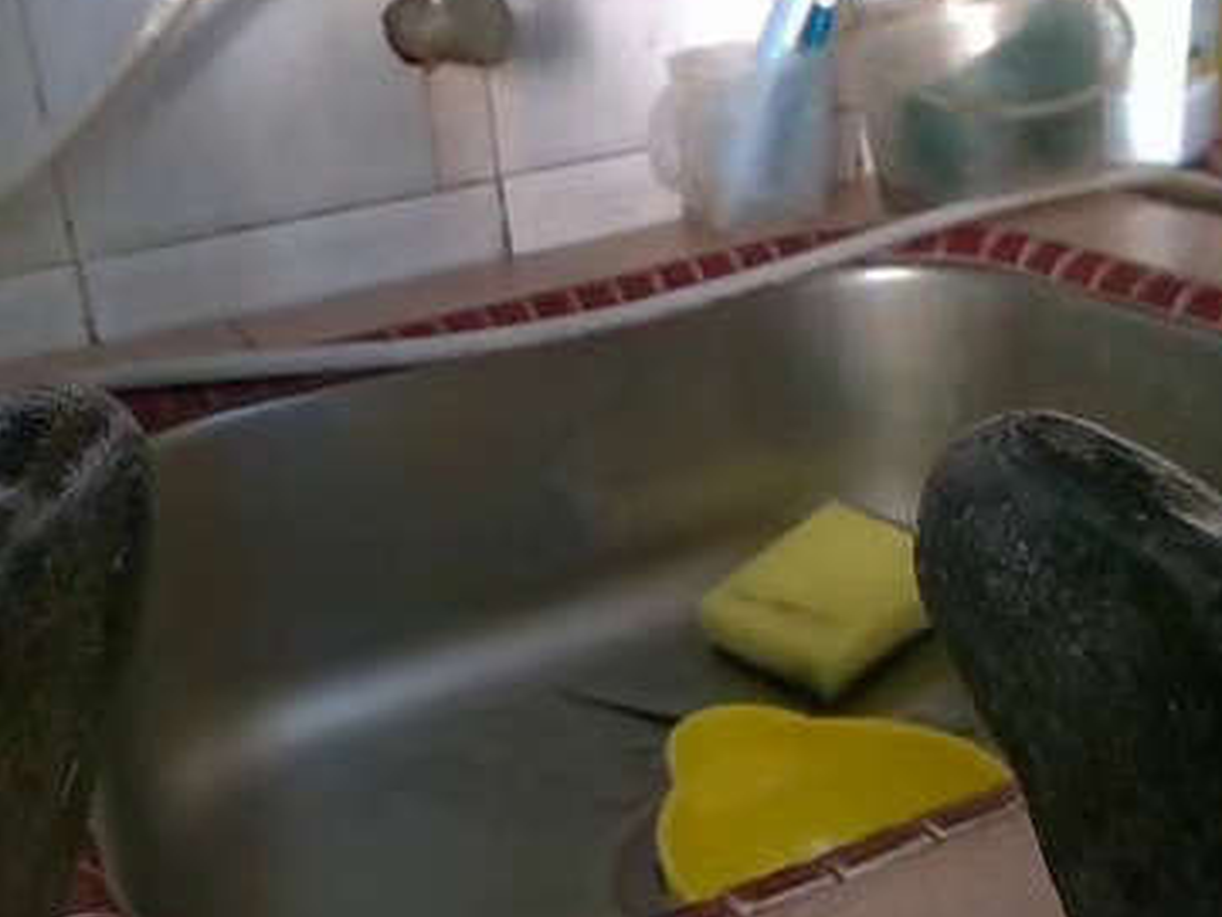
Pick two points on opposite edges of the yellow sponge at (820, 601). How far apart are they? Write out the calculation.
Physical size ≈ 6.7 cm
Edges: (776, 544), (872, 668)
Apparent size = √((872 − 776)² + (668 − 544)²) = 157 px
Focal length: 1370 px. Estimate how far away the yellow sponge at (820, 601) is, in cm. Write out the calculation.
Depth = focal length × physical size / apparent size = 1370 × 6.7 / 157 = 58.5 cm
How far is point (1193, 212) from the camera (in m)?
0.553
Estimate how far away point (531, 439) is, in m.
0.548
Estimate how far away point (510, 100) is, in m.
0.603
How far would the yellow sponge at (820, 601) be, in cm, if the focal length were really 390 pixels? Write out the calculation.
Depth = focal length × physical size / apparent size = 390 × 6.7 / 157 = 16.6 cm
